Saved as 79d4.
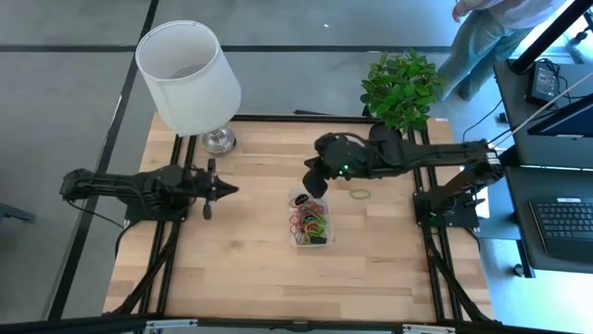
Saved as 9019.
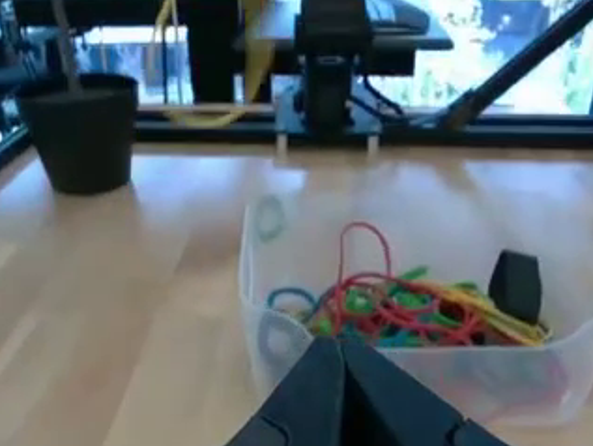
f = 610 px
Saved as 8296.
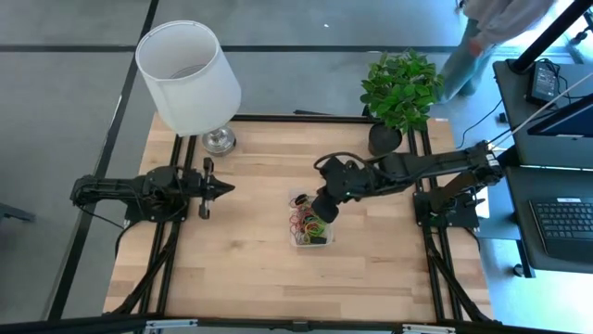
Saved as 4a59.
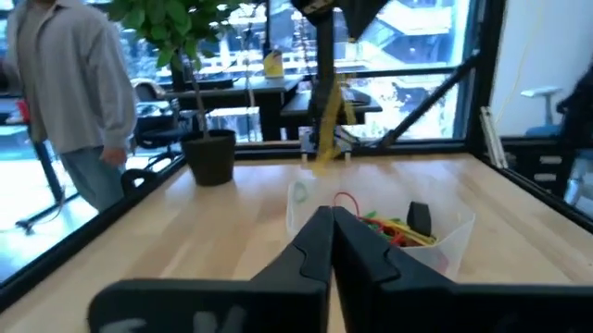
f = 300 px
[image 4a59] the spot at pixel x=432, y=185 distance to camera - 56.7 cm
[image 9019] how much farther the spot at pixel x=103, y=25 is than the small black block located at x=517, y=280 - 72.9 cm
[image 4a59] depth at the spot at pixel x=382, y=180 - 60.0 cm
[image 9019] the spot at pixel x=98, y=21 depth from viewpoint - 110.6 cm
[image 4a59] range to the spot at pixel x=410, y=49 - 265.2 cm
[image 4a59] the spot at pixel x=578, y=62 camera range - 228.2 cm
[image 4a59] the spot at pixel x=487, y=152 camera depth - 70.3 cm
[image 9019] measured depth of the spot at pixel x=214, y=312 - 41.5 cm
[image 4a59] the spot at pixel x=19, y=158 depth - 354.9 cm
